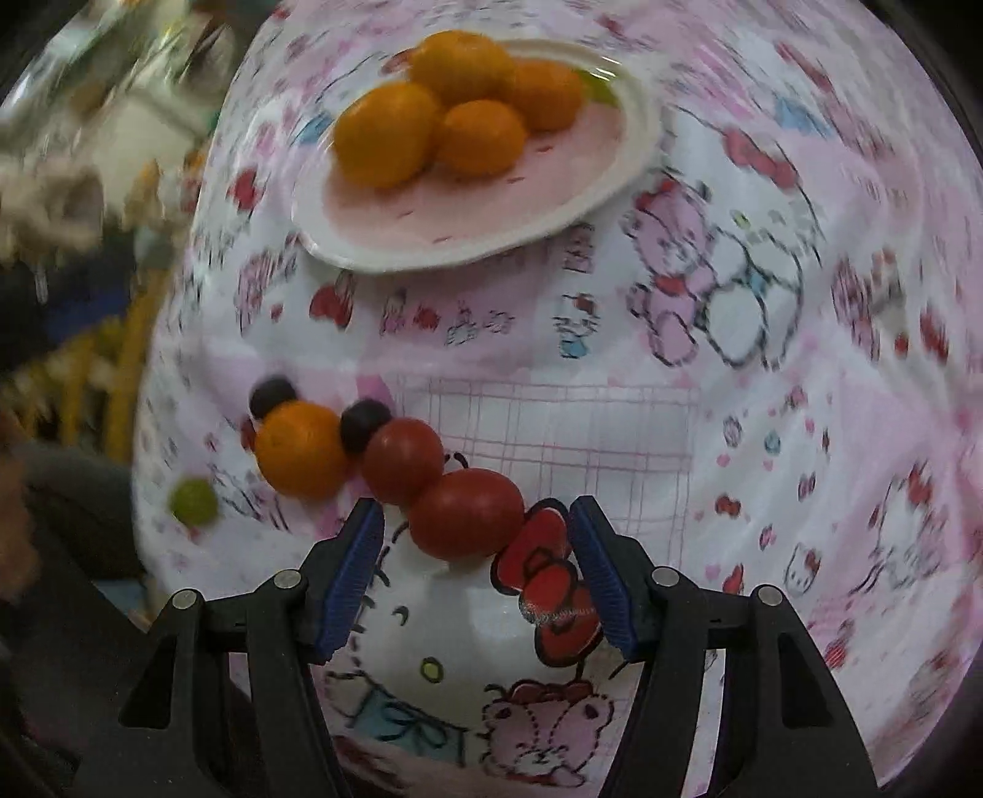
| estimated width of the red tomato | 39mm. |
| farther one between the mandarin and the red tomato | The mandarin. |
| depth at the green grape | 156mm. |
